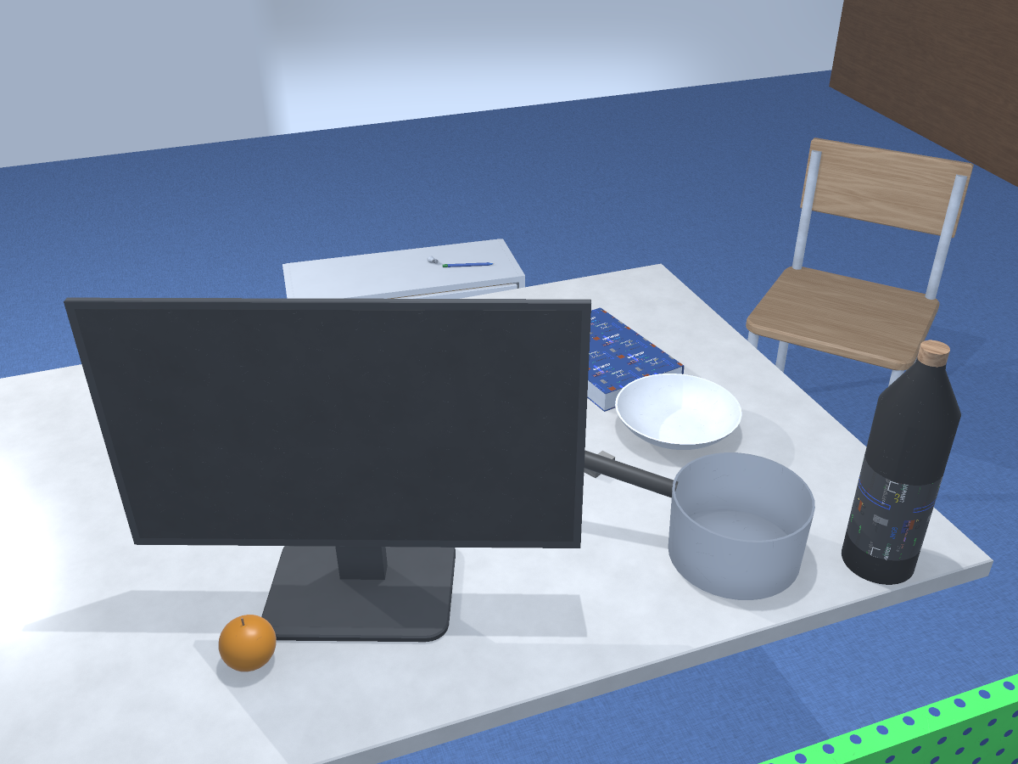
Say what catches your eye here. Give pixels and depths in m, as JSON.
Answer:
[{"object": "monitor", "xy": [344, 440], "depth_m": 1.051}, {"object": "bottle", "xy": [903, 469], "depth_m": 1.087}]

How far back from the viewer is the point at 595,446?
4.648 ft

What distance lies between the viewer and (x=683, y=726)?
6.803 feet

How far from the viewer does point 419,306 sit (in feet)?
3.149

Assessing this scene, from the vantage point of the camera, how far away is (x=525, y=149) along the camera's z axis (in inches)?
200.96

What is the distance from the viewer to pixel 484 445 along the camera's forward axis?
41.36 inches

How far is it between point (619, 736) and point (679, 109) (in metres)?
4.365

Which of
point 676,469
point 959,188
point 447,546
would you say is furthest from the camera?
point 959,188

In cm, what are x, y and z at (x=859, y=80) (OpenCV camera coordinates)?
(207.5, -178.4, 571.3)

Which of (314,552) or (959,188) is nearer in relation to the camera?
(314,552)

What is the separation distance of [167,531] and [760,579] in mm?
698

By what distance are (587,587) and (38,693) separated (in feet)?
2.057

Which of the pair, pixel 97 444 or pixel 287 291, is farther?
pixel 287 291

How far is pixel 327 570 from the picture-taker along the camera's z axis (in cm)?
119.1

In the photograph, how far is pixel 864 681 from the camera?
217.0cm

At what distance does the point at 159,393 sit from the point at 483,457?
350mm

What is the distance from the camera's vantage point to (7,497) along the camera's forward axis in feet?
4.365

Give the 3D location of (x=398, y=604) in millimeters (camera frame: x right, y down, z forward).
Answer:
(-131, 263, 1143)
